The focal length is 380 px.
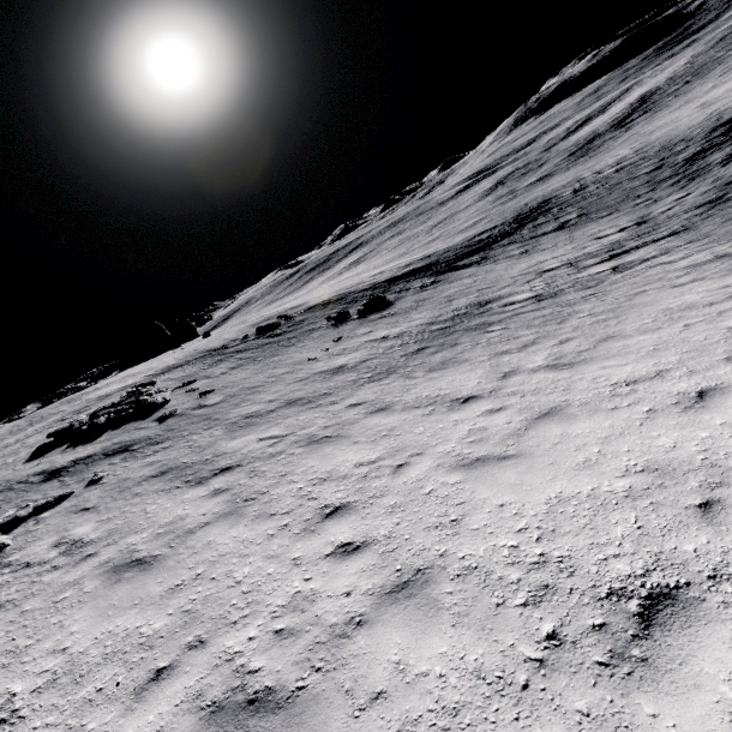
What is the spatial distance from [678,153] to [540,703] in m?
36.8

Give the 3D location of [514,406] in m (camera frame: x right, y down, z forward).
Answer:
(2.98, 0.81, 7.76)

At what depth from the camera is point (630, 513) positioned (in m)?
4.15

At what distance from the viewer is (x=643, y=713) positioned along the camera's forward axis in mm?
2535

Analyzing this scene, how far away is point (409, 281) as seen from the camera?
2969 centimetres

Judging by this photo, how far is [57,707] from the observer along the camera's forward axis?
410cm

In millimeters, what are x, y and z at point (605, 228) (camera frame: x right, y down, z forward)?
(13866, -7970, 22312)

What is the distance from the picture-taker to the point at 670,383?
652 cm

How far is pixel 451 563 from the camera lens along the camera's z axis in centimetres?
429

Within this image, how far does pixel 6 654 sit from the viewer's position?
5140 mm

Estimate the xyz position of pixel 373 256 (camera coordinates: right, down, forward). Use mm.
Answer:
(1332, -19380, 67639)

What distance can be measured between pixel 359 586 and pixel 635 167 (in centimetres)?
3744

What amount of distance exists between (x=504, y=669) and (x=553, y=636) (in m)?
0.49

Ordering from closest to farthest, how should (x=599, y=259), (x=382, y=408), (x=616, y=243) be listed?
(x=382, y=408) → (x=599, y=259) → (x=616, y=243)

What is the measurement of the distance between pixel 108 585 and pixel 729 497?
826 cm

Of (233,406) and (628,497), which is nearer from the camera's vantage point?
(628,497)

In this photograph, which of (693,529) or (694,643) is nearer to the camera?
(694,643)

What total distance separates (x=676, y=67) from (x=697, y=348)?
3023 inches

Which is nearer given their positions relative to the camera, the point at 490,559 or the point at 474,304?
the point at 490,559

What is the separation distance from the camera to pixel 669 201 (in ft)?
70.4

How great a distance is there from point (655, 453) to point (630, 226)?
21.0m

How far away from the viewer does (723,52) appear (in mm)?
47090

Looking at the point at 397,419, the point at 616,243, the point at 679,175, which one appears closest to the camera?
the point at 397,419
